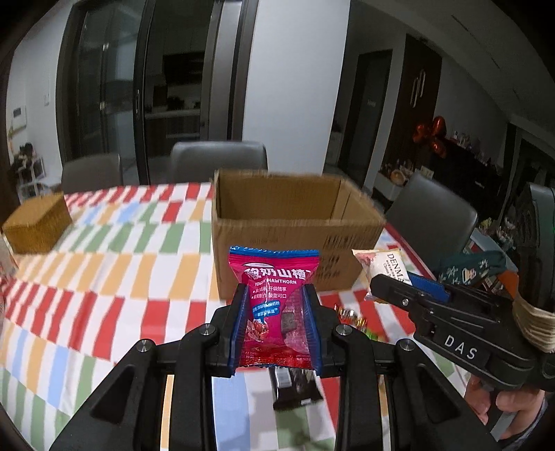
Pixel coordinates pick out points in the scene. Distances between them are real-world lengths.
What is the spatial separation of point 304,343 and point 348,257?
22.2 cm

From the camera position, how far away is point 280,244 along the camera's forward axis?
0.259 meters

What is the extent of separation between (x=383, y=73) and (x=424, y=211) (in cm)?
265.2

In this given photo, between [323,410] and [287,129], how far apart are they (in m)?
1.435

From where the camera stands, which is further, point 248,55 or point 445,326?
point 248,55

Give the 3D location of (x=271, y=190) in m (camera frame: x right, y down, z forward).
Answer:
(-0.006, -0.081, 0.373)

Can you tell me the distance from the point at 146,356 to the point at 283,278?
0.086 meters

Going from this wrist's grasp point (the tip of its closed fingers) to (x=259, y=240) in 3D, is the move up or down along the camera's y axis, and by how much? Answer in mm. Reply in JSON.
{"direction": "up", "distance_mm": 30}

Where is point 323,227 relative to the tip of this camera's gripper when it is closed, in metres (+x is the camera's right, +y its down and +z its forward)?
(0.058, -0.046, 0.122)

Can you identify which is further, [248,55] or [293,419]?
[248,55]

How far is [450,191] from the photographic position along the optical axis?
0.631 metres

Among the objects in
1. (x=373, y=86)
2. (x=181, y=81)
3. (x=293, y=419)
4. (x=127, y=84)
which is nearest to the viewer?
(x=293, y=419)

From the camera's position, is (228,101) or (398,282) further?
(228,101)

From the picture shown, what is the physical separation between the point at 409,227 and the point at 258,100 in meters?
1.117

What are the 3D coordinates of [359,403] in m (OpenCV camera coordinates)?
(0.024, 0.047, 0.043)

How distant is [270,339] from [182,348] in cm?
5.3

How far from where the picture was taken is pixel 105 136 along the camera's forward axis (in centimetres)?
113.2

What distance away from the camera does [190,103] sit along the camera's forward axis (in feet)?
9.228

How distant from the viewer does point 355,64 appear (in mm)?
2464

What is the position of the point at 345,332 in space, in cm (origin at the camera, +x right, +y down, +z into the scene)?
(2.8, 3.8, 7.5)

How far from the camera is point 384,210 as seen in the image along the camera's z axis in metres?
2.346

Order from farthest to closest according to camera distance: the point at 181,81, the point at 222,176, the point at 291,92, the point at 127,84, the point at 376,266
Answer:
the point at 181,81, the point at 127,84, the point at 291,92, the point at 222,176, the point at 376,266

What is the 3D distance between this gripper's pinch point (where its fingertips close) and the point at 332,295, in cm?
25.4

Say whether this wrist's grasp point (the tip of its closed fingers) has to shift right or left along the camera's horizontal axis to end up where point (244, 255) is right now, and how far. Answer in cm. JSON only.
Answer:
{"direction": "left", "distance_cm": 1.9}

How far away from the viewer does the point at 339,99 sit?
3.005m

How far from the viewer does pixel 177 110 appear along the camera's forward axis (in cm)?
274.8

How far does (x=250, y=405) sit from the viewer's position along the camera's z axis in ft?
0.643
